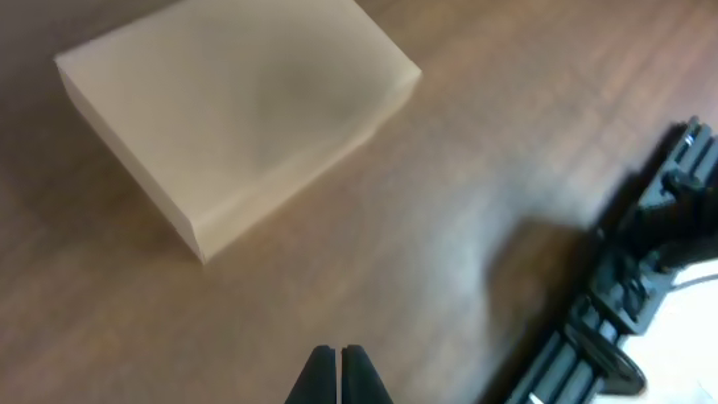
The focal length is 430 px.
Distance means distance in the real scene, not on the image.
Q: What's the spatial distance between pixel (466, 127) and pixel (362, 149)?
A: About 0.12 meters, straight-line.
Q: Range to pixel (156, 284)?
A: I'd estimate 0.31 meters.
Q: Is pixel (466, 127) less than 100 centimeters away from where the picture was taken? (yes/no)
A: Yes
